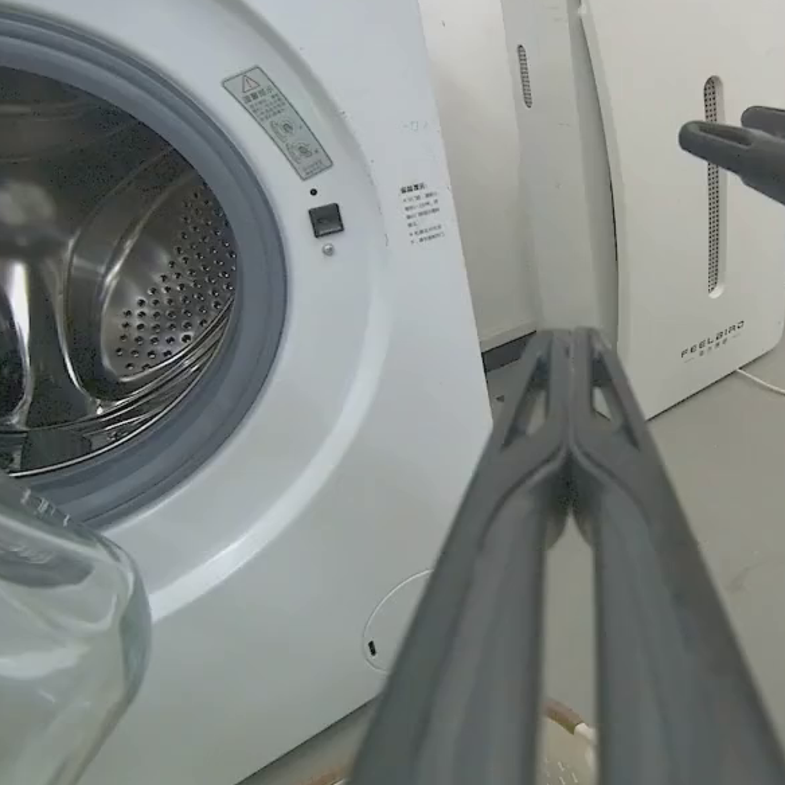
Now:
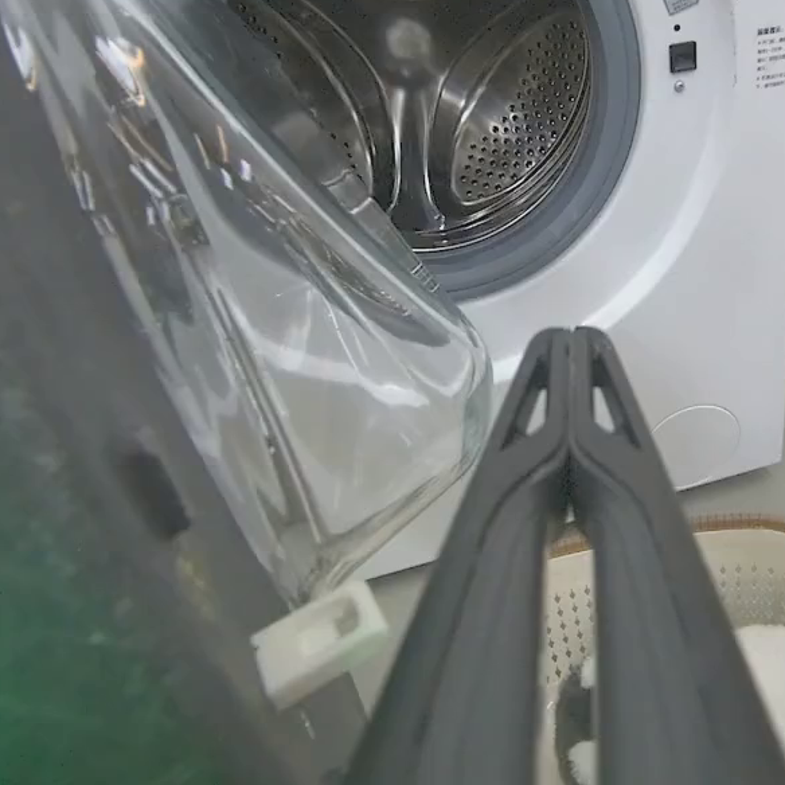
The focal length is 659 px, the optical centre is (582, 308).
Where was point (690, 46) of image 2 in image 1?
[332, 208]
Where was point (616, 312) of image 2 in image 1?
[299, 496]
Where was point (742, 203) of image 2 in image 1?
[420, 355]
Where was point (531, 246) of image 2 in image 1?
[177, 445]
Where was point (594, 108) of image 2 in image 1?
[234, 280]
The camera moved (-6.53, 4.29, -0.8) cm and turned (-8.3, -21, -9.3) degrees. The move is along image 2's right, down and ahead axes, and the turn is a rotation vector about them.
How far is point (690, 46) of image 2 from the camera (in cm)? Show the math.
In image 1: (332, 208)
Lens distortion: small
Without the rotation = (332, 208) rotated by (8.3, 21, 9.3) degrees = (606, 97)
Disparity in x = 606 − 690 = -84 px
Pixels from centre = 606 − 582 = 24 px
Depth = (focal length × move right − pixels from centre × move ahead) / disparity = (659 × (-6.53) − 24 × (-0.8)) / (-84) = (-4303.27 − (-19.2)) / (-84) = -4284.07 / (-84) = 51.0 cm
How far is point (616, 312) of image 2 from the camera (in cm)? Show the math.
In image 1: (299, 496)
Lens distortion: small
Without the rotation = (299, 496) rotated by (8.3, 21, 9.3) degrees = (543, 360)
Disparity in x = 543 − 616 = -73 px
Pixels from centre = 543 − 582 = -39 px
Depth = (focal length × move right − pixels from centre × move ahead) / disparity = (659 × (-6.53) − (-39) × (-0.8)) / (-73) = (-4303.27 − 31.2) / (-73) = -4334.47 / (-73) = 59.4 cm
